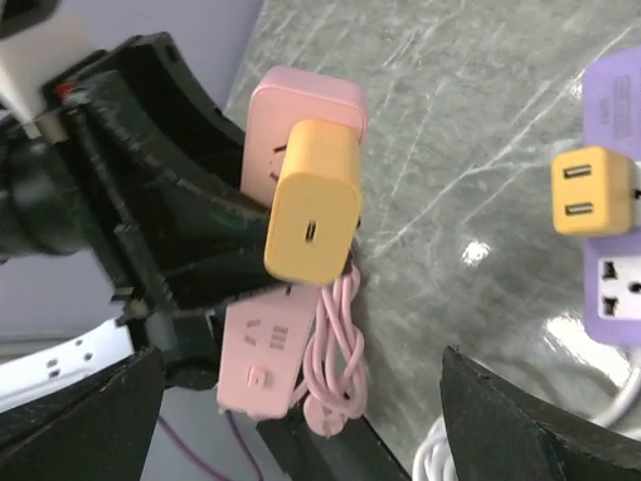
Starting a slow downward pan at the top of the picture, which would a viewer see before the other: the yellow USB plug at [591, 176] or the purple power strip?

The purple power strip

To drag the purple power strip toward the centre of the photo, which way should it be pulled, right or left?

Left

